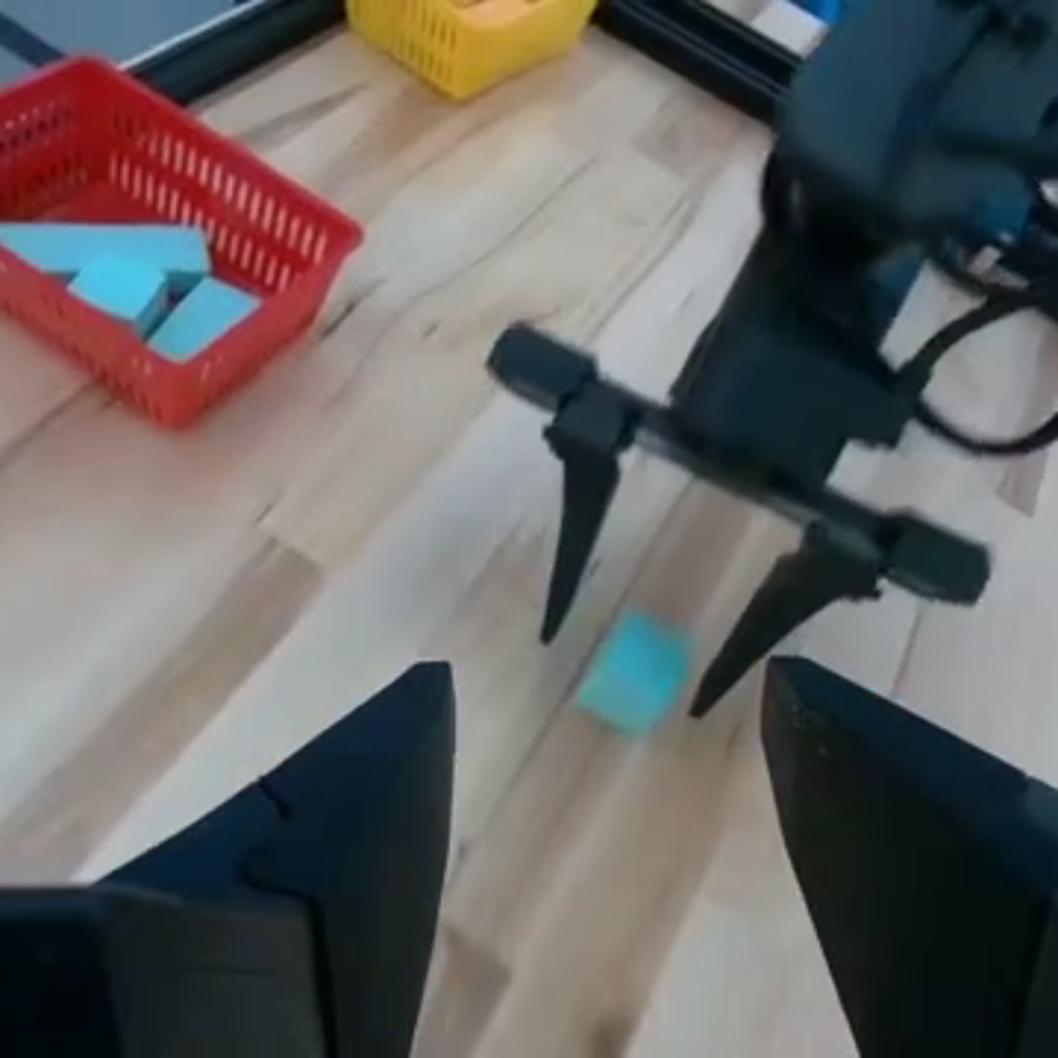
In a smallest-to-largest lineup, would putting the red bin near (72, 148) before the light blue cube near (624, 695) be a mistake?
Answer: yes
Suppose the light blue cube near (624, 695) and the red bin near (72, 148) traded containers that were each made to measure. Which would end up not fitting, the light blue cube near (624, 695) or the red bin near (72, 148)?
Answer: the red bin
